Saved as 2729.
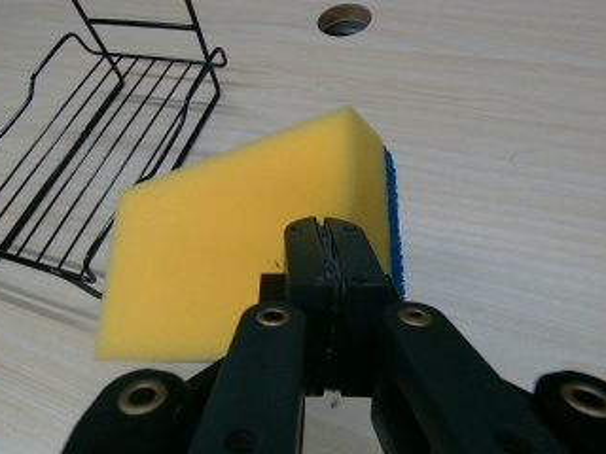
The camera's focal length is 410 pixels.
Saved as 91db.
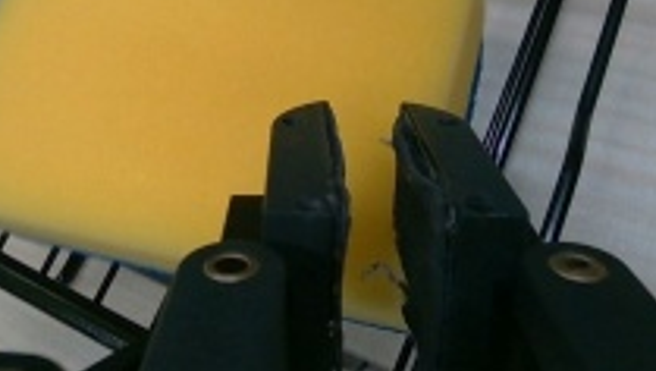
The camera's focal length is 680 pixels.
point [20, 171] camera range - 6.0 in.
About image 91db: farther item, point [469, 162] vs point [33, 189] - Point [33, 189].
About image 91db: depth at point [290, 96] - 5.3 in.
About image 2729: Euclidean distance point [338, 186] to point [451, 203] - 6.5 in.
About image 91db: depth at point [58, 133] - 6.0 in.
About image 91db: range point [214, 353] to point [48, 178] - 4.2 in.
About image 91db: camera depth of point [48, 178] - 5.9 in.
